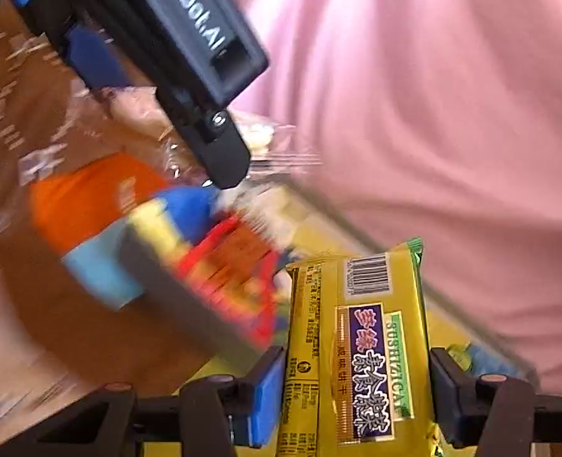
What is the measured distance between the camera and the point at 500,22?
1.446 ft

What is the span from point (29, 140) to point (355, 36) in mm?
347

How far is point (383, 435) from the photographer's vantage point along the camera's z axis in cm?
10.4

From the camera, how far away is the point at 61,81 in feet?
1.057

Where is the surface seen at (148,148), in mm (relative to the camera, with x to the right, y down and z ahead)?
(-51, -30, 174)

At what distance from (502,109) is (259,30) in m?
0.277

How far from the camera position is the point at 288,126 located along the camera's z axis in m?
0.494

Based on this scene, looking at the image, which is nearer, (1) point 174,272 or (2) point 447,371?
(2) point 447,371

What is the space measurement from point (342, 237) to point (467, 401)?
1.316 ft

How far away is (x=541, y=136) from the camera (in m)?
0.450

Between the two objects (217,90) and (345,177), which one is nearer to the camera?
(217,90)

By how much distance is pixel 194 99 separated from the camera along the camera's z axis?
0.385ft

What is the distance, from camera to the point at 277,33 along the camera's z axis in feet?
1.614

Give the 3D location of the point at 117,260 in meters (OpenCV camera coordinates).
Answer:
(-0.110, 0.020, 0.302)

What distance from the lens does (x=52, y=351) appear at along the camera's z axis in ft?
0.784

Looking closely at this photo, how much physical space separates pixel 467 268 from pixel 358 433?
39.6 centimetres

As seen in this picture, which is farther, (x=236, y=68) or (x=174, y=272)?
(x=174, y=272)

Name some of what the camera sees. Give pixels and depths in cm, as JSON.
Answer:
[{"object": "yellow snack packet", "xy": [358, 363], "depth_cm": 12.3}]
